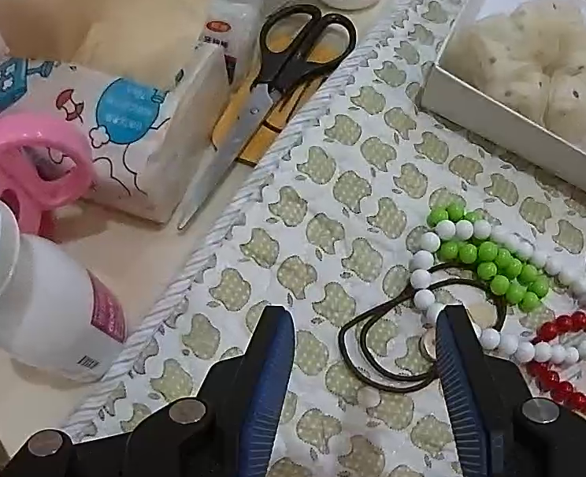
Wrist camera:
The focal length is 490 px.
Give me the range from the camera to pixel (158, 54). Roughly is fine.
21 cm
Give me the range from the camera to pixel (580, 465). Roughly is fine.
6 cm
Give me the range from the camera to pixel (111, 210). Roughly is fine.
24 cm
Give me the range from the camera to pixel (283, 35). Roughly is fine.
29 cm
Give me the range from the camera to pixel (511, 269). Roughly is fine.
22 cm
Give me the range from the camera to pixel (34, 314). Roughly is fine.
15 cm
